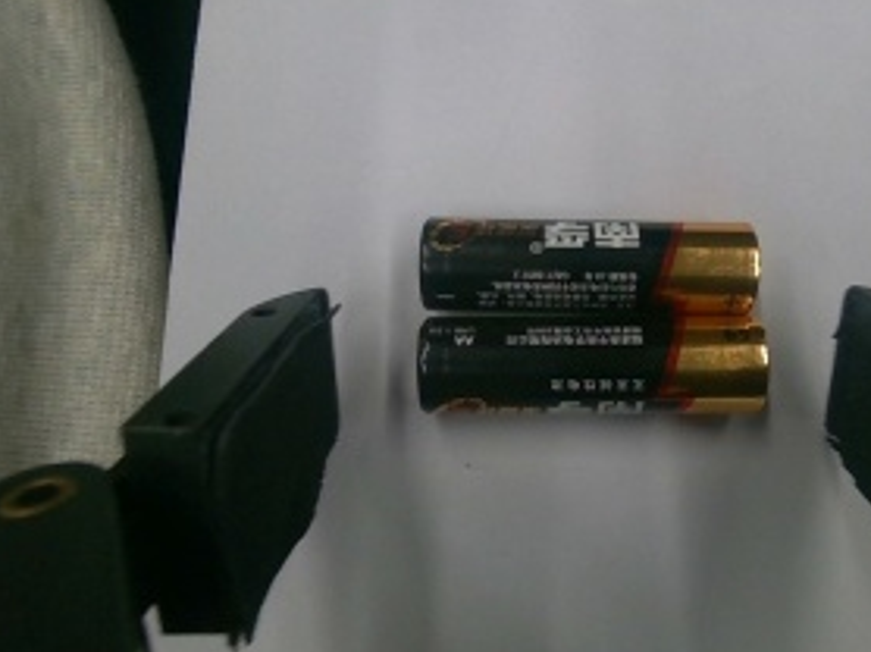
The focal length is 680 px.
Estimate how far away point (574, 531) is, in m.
0.103
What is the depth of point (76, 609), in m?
0.047
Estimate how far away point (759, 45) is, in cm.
11.7
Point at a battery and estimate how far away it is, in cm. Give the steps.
Location: (502, 264)
Edges: (420, 263), (759, 269)
Apparent span = sqrt((759 - 420)^2 + (269 - 263)^2) = 339 px
Actual span: about 4.8 cm
Distance from the camera = focal length * actual span / apparent span = 680 * 4.8 / 339 = 9.6 cm
